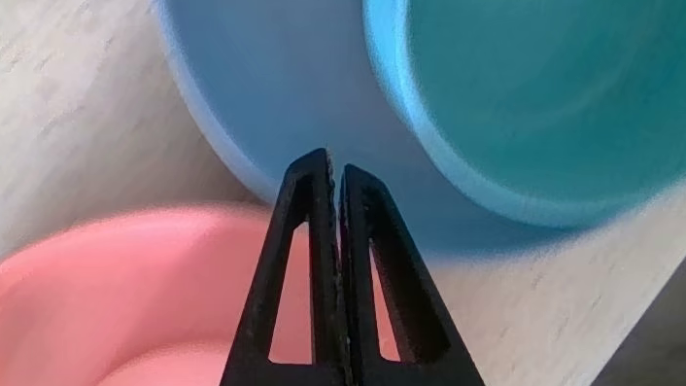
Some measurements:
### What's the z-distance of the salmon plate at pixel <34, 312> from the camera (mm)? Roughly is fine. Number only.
198

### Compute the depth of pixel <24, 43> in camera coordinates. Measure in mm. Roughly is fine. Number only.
179

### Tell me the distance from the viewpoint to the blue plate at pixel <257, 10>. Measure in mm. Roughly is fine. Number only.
188

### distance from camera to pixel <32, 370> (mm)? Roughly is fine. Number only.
206

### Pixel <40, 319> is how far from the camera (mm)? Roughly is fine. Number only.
200

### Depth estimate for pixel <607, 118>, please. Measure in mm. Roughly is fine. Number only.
209

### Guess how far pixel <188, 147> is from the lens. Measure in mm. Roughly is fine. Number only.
202

